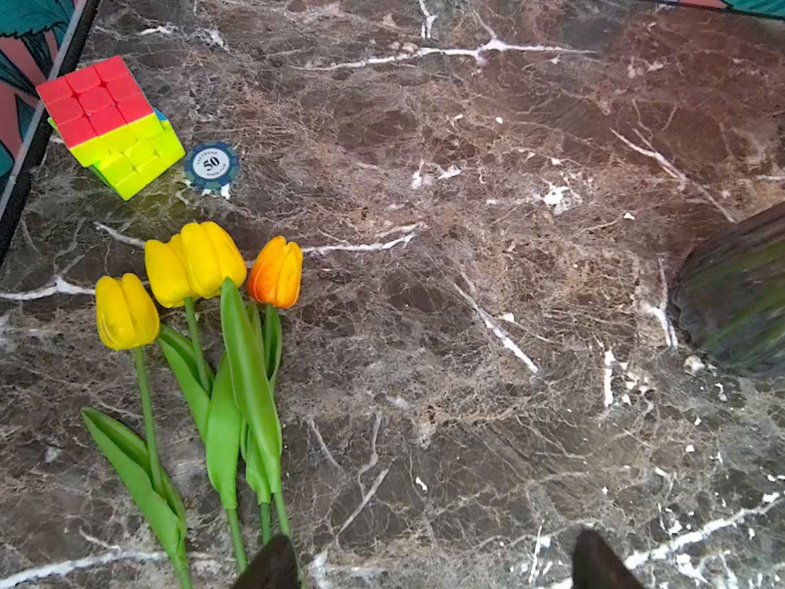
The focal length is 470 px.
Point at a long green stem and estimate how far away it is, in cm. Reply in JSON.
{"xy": [139, 354], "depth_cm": 29.9}
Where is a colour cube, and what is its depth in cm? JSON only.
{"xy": [120, 136], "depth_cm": 30.7}
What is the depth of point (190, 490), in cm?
28.1
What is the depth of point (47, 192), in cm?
33.8
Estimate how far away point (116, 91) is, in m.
0.311
